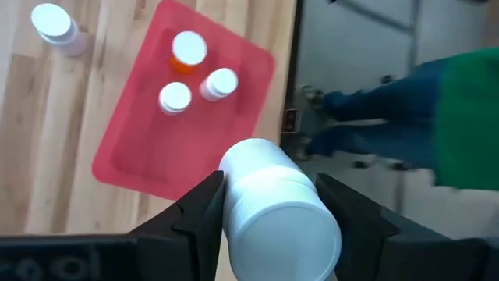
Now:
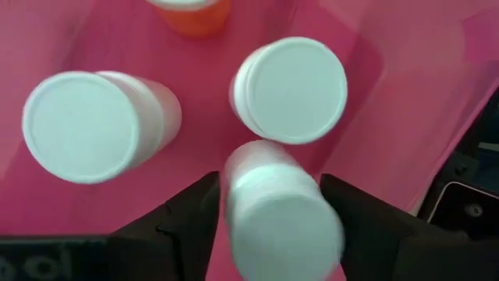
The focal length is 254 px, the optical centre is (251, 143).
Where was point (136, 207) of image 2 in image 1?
[172, 140]
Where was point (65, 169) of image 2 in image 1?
[175, 106]
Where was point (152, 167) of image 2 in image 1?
[176, 123]
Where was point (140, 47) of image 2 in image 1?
[165, 79]
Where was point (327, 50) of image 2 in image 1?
[230, 71]
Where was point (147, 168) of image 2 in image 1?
[174, 124]
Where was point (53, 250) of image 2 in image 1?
on the gripper
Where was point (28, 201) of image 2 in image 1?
[129, 144]
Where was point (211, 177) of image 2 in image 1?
on the gripper
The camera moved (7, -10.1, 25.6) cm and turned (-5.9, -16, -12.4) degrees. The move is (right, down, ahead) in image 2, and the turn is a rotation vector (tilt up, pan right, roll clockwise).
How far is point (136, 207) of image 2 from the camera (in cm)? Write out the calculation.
In image 1: (172, 140)
Lens distortion: small
With the camera's turn undone = (172, 140) rotated by (5.9, 16, 12.4) degrees = (250, 106)
Shift in x = 250 - 136 = 114 px
Pixels from centre = 250 - 251 = -1 px
Depth = (focal length * move right - pixels from centre * move ahead) / shift = (254 * 7 - (-1) * 25.6) / 114 = (1778 - (-25.6)) / 114 = 1803.6 / 114 = 15.8 cm
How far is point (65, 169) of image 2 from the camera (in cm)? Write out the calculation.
In image 1: (175, 106)
Lens distortion: small
With the camera's turn undone = (175, 106) rotated by (5.9, 16, 12.4) degrees = (259, 73)
Shift in x = 259 - 65 = 194 px
Pixels from centre = 259 - 251 = 8 px
Depth = (focal length * move right - pixels from centre * move ahead) / shift = (254 * 7 - 8 * 25.6) / 194 = (1778 - 204.8) / 194 = 1573.2 / 194 = 8.1 cm
